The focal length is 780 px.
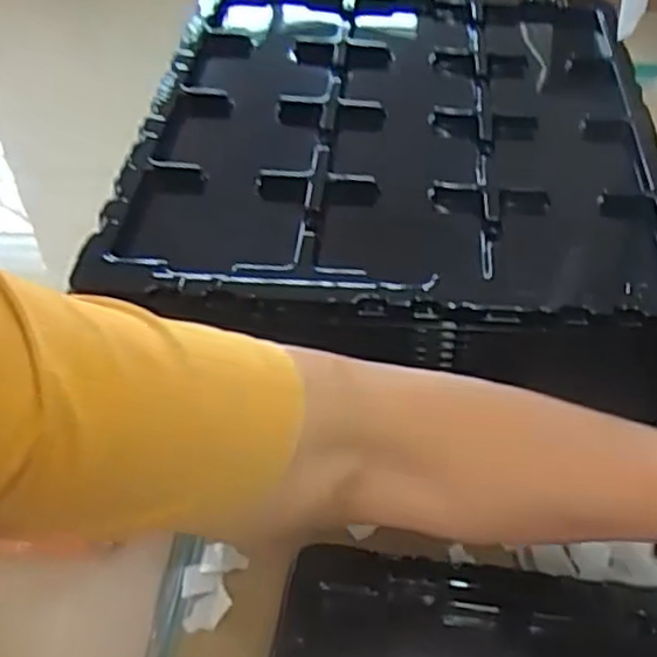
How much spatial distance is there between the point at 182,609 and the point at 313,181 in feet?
0.819

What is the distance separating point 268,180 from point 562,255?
0.725ft

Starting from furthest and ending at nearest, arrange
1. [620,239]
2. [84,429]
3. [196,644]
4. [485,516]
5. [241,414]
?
[620,239], [196,644], [485,516], [241,414], [84,429]

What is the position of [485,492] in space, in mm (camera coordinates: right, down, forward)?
(65, 68, 320)

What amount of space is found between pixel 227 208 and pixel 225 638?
0.242 meters

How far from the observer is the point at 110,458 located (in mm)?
262

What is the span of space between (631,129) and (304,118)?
0.715ft

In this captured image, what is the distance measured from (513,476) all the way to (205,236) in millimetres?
256

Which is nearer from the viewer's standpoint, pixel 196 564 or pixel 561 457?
pixel 561 457

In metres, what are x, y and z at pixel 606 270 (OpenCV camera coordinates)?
(0.197, -0.041, 0.529)

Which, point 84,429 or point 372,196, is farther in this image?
point 372,196

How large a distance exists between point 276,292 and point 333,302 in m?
0.029

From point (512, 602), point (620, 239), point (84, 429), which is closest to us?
point (84, 429)

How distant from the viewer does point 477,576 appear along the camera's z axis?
40.3 cm

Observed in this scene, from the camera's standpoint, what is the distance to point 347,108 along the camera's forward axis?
0.509 m

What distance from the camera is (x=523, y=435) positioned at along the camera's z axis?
315 mm

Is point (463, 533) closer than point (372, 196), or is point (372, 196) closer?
point (463, 533)

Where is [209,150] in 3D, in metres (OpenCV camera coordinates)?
(-0.074, -0.114, 0.502)

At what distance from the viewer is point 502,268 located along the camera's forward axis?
560mm

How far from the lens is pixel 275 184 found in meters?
0.465

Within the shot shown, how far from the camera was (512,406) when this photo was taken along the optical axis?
1.076 ft

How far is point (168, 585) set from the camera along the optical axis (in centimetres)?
46.2

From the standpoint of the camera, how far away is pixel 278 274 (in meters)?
0.402
